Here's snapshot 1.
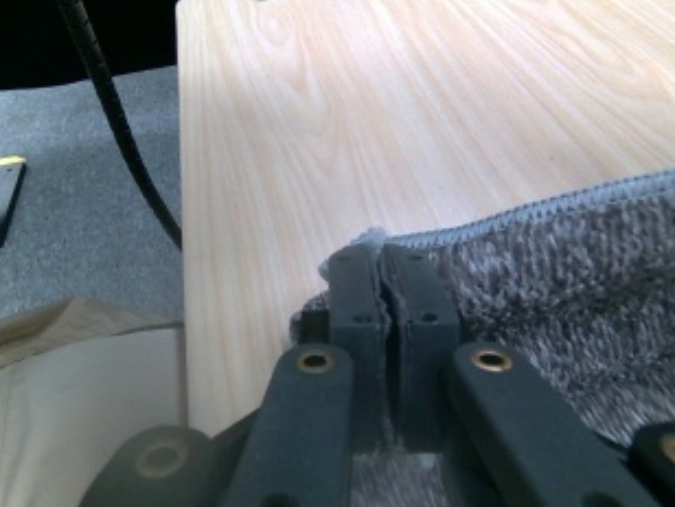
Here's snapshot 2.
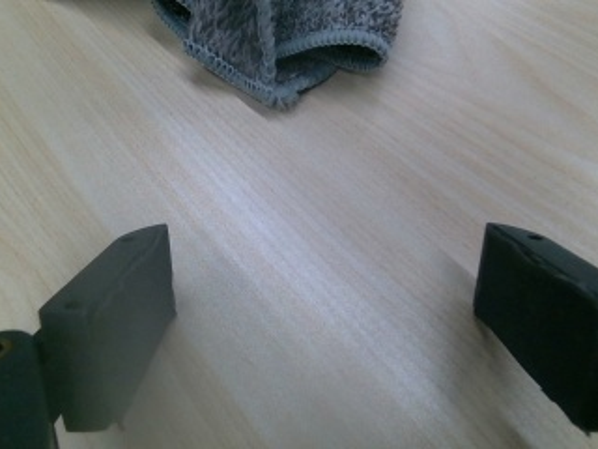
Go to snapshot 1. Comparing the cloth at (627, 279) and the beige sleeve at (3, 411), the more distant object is the beige sleeve.
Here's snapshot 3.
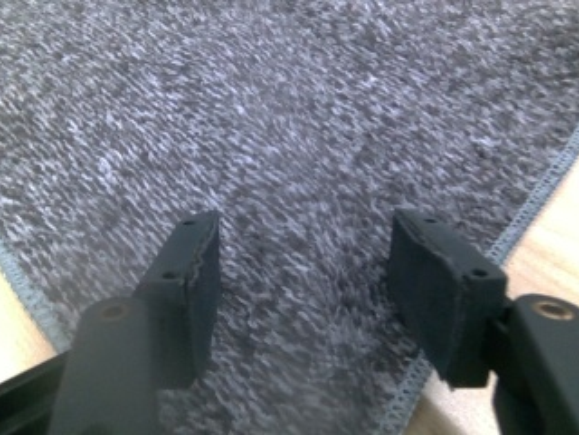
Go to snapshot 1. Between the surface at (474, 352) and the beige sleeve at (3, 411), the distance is 22.7 cm.
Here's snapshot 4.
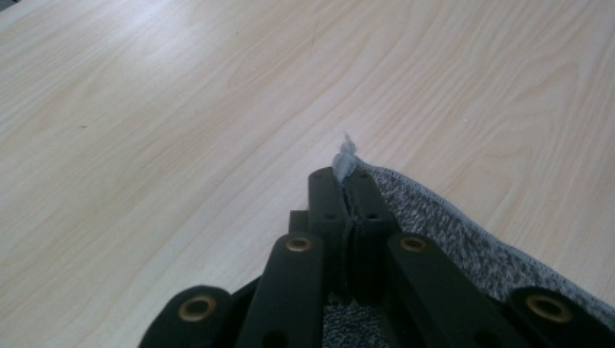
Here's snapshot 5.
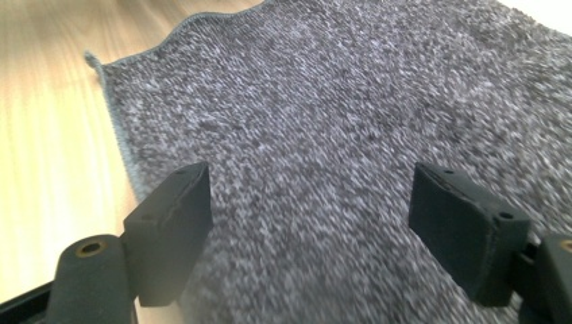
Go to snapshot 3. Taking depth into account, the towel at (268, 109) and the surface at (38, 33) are 11.3 cm apart.
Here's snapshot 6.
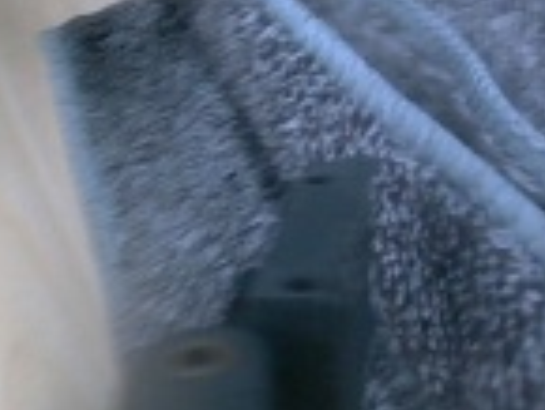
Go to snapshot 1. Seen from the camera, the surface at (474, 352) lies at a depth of 7.3 cm.
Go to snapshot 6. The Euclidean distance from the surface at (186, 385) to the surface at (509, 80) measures 8.2 cm.
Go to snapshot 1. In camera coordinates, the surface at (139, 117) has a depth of 136.3 cm.
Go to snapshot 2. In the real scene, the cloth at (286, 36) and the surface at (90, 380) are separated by 11.6 cm, point to point.
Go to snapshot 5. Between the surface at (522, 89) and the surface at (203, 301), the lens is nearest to the surface at (203, 301).
